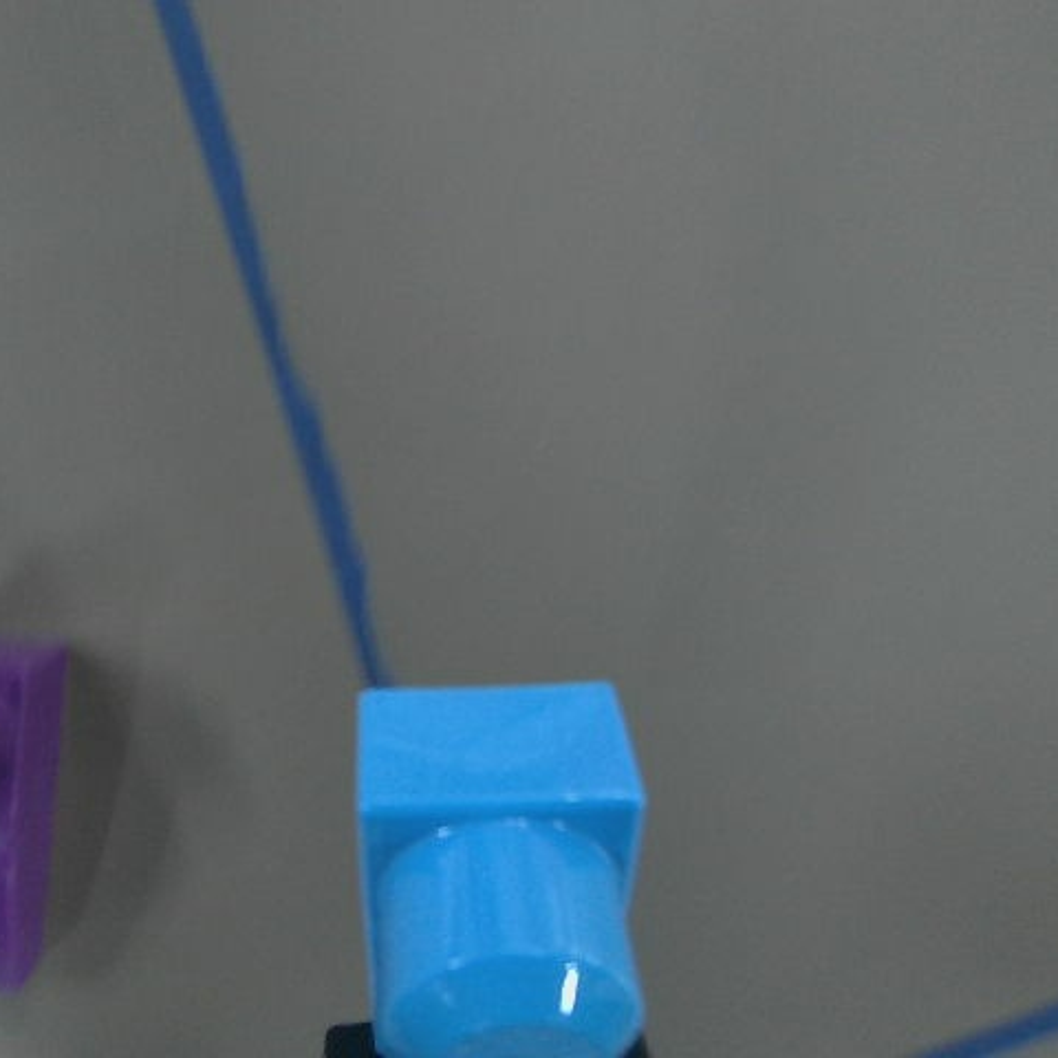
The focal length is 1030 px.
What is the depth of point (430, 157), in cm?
28.8
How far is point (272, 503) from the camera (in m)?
0.293
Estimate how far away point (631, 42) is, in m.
0.290
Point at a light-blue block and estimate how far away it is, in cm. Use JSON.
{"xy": [503, 799], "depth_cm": 13.2}
